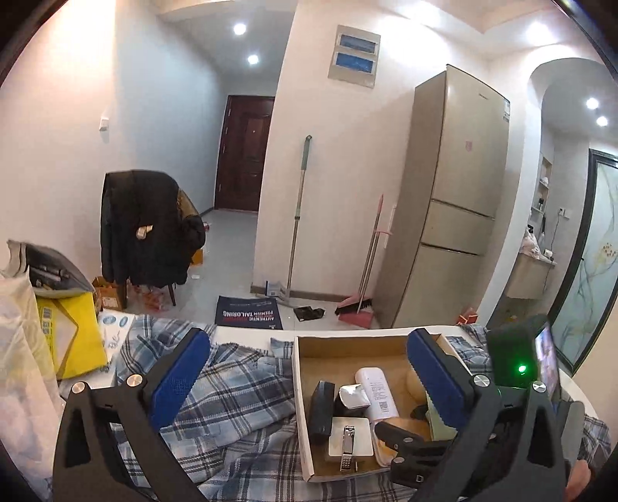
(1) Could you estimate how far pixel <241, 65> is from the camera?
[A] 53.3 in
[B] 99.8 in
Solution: B
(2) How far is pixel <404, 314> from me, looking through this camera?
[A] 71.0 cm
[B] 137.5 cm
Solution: B
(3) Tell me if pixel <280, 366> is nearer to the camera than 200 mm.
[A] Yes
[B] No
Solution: B
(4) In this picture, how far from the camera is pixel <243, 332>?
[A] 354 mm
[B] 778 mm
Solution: A
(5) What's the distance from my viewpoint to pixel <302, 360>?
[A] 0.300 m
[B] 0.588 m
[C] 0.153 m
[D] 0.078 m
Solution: A
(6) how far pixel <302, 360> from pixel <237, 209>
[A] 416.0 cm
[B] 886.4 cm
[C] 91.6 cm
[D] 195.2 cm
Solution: A
